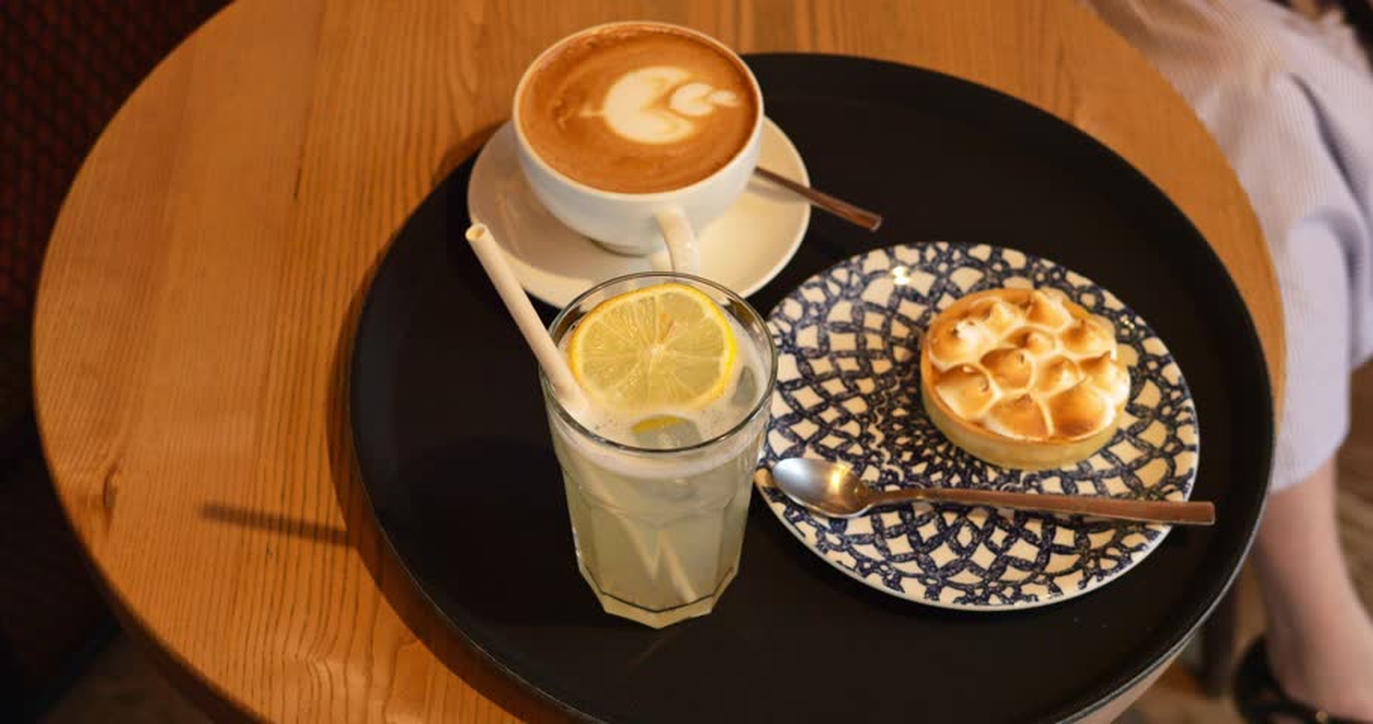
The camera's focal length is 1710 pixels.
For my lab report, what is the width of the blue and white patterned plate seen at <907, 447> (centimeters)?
approximately 18.3 centimeters

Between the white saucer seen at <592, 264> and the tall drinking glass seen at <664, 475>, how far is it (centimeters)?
approximately 17.6 centimeters

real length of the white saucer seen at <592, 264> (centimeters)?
approximately 14.9 centimeters

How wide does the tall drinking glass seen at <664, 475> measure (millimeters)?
approximately 70 millimeters

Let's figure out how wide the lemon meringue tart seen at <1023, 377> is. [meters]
approximately 0.086 meters

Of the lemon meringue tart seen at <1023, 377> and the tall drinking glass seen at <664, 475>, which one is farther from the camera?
the lemon meringue tart

